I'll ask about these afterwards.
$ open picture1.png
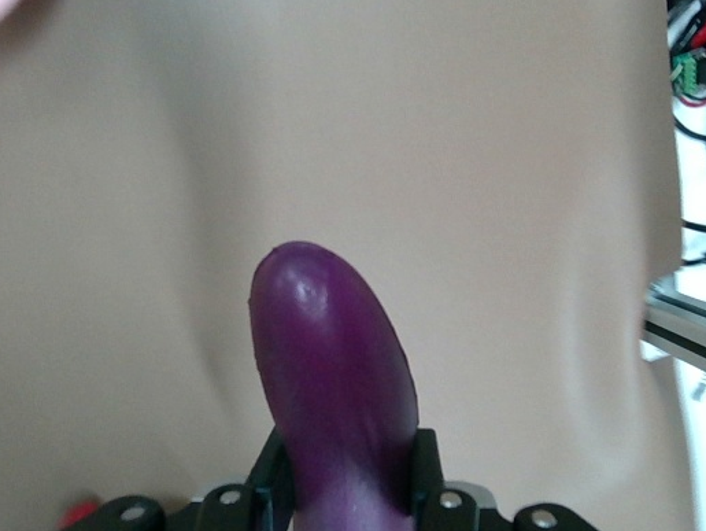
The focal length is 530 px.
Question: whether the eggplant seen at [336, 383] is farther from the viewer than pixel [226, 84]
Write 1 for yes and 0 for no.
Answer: 0

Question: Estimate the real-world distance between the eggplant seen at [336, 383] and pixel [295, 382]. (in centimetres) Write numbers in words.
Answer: one centimetre

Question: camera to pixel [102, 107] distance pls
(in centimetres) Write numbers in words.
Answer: thirty-six centimetres

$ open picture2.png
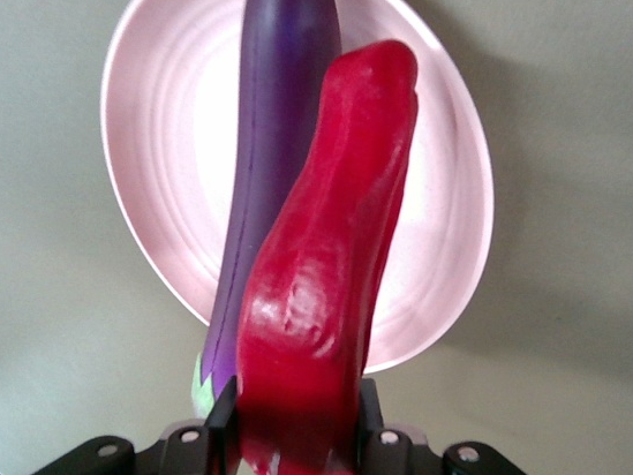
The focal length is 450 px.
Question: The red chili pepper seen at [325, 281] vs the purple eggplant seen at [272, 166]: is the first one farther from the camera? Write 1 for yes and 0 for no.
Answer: 0

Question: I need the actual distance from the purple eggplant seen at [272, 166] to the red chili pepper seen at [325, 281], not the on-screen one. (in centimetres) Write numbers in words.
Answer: six centimetres

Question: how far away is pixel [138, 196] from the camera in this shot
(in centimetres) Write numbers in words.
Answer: twenty-four centimetres

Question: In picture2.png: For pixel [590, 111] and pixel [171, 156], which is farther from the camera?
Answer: pixel [171, 156]

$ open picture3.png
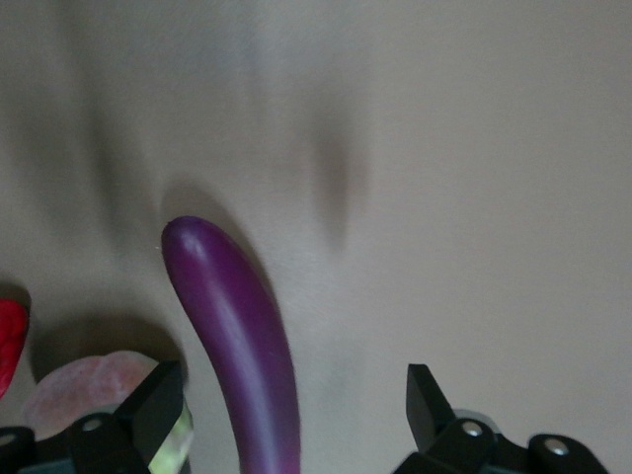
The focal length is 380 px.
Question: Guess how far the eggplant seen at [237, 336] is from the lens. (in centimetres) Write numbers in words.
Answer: eighteen centimetres

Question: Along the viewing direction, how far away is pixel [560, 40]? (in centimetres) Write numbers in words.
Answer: nineteen centimetres

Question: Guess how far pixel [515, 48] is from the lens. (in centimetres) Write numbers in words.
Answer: nineteen centimetres

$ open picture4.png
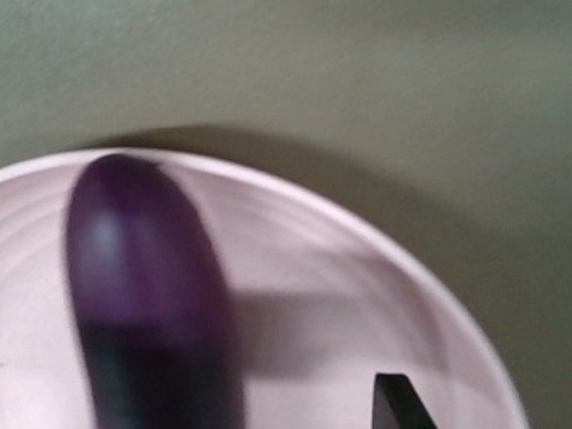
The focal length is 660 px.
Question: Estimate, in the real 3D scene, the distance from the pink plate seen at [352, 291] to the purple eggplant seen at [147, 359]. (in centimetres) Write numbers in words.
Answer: six centimetres

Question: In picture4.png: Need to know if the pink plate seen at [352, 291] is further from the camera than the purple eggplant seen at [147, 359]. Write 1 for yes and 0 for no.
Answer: 1

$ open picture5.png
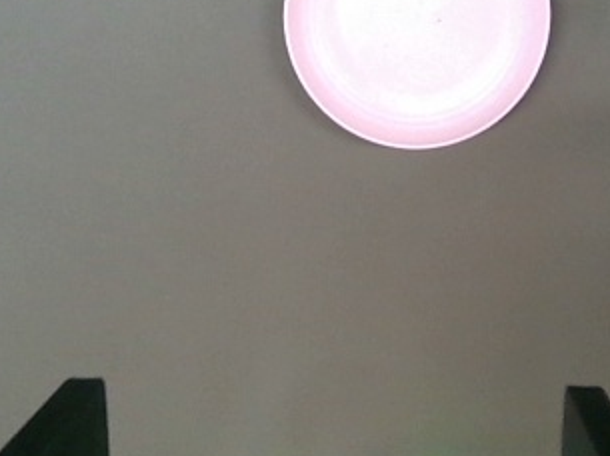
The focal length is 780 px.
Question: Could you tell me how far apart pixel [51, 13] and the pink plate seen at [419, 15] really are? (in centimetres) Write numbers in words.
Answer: twenty-nine centimetres

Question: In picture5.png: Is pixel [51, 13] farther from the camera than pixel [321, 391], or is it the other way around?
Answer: pixel [321, 391]

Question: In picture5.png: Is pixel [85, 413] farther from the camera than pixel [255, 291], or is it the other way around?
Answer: pixel [255, 291]

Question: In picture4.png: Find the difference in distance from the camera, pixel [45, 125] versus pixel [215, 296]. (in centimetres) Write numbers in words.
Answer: three centimetres

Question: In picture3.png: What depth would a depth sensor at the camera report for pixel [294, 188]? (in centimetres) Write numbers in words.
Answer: nineteen centimetres

